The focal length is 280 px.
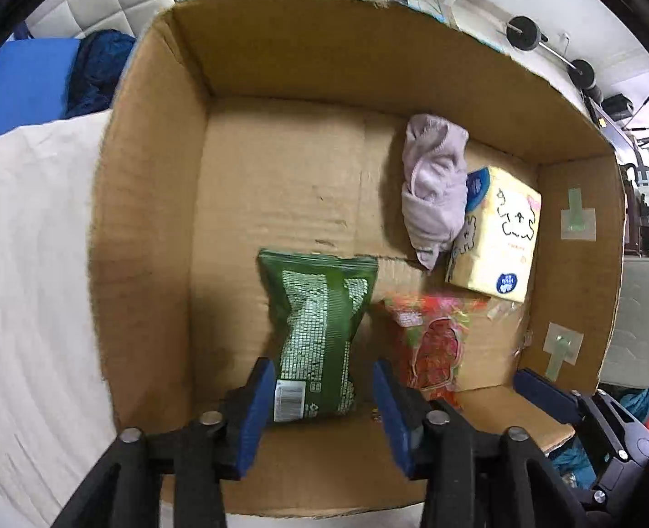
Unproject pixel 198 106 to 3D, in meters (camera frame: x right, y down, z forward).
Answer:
(-0.086, -0.111, 0.158)

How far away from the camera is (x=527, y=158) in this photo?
0.705 ft

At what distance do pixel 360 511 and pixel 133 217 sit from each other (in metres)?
0.186

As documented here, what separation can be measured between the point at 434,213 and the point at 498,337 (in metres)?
0.152

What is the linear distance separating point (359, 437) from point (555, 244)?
254 mm

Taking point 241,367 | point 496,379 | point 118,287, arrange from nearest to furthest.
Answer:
point 118,287, point 241,367, point 496,379

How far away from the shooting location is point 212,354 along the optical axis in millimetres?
191

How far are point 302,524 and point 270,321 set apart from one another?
0.240 meters

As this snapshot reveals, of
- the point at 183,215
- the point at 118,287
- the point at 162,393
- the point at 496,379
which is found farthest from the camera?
the point at 496,379

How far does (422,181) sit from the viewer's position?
0.176 metres

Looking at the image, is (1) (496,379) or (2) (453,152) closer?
(2) (453,152)

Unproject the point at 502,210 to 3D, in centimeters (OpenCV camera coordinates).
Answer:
(12.9, -4.1, 17.1)

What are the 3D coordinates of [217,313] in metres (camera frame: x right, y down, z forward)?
(-0.078, 0.035, 0.192)

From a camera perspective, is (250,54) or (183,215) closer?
(250,54)

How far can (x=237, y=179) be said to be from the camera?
7.43 inches

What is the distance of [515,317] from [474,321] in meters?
0.058

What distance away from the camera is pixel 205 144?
182 mm

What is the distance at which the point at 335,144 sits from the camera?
0.197 m

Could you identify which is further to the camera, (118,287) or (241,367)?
(241,367)

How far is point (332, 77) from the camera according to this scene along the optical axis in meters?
0.160

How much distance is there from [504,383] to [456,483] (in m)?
0.263

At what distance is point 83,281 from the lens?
17.2cm

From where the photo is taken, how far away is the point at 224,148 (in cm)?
18.5
